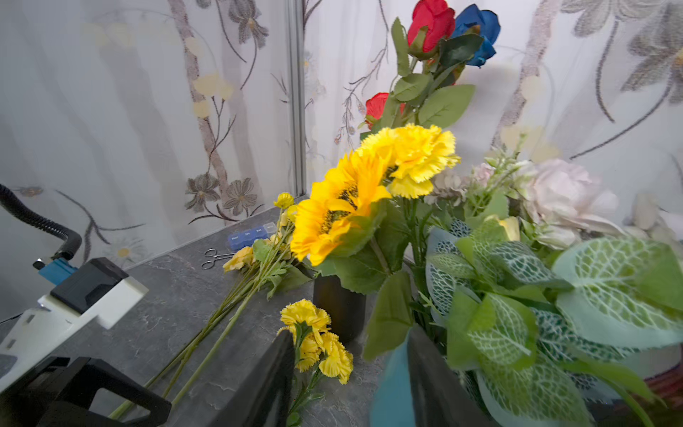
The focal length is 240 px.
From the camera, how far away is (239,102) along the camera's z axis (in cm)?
62.0

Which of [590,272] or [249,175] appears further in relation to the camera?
[249,175]

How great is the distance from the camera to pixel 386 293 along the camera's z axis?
0.172 meters

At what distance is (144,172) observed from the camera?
0.534 metres

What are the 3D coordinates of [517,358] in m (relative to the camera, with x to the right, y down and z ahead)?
(0.089, 0.073, 0.125)

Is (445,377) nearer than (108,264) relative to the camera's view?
Yes

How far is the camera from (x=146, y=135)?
0.512m

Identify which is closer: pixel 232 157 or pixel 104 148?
pixel 104 148

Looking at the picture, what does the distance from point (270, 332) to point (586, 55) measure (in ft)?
2.087

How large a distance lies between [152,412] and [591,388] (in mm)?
346

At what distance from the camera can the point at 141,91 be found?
1.580ft

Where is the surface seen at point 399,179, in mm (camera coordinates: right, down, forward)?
(35, -17, 157)

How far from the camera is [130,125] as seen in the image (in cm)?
48.9

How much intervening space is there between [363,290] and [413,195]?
0.085 metres

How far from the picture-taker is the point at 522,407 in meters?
0.133

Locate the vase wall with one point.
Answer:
(391, 388)

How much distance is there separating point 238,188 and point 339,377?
545mm

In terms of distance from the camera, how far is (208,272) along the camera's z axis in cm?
54.0
